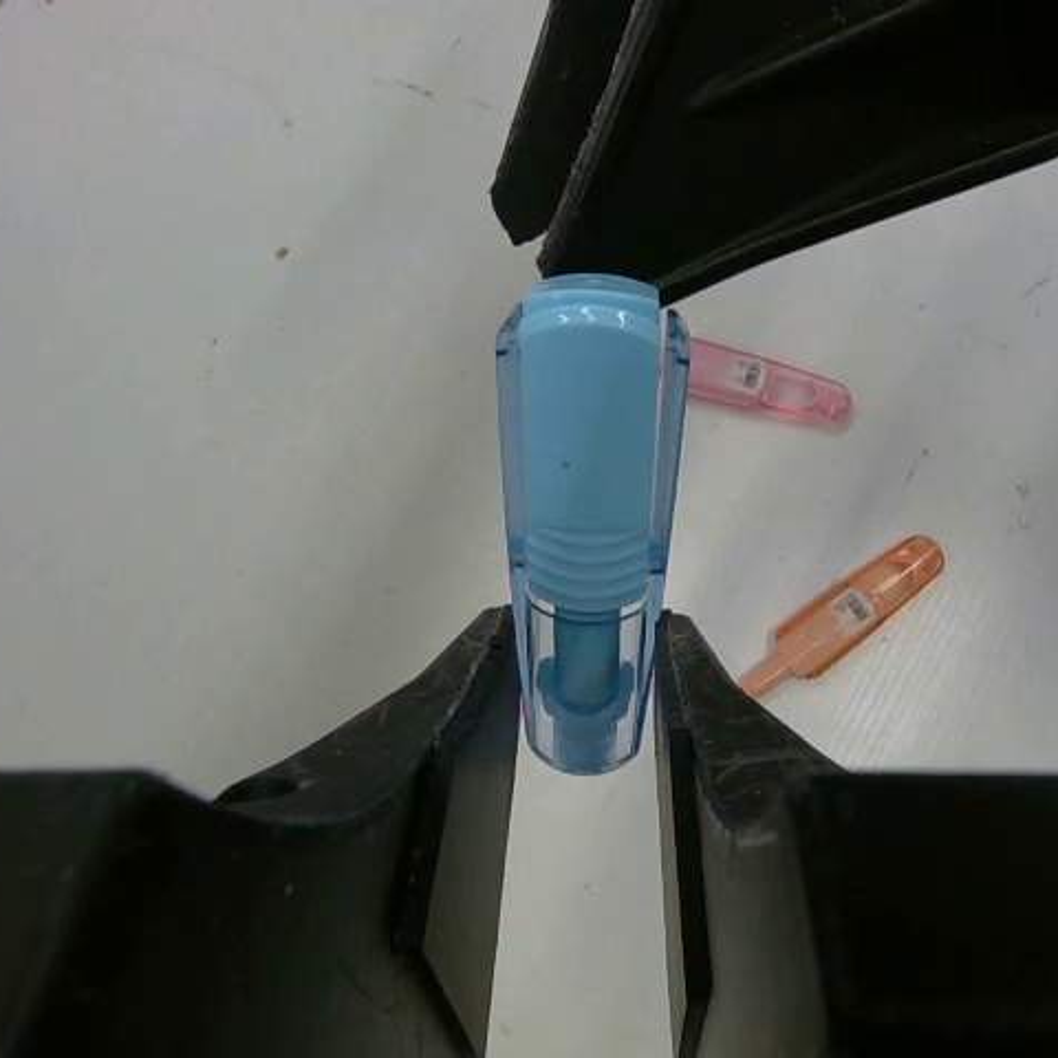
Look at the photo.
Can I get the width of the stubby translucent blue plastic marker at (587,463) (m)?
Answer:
0.026 m
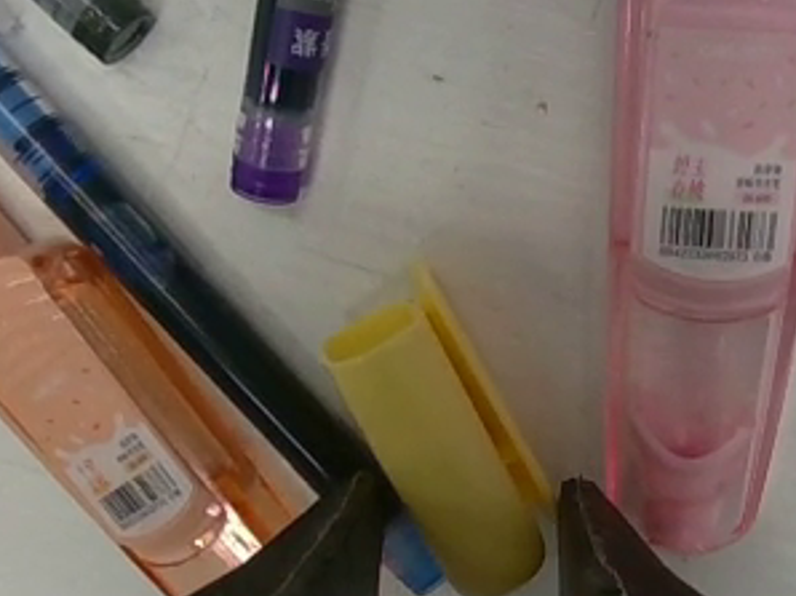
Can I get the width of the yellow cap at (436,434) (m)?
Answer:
0.019 m
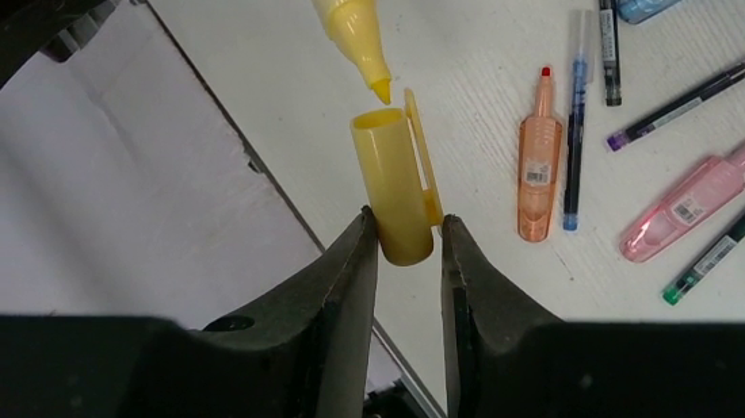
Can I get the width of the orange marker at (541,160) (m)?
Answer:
0.026 m
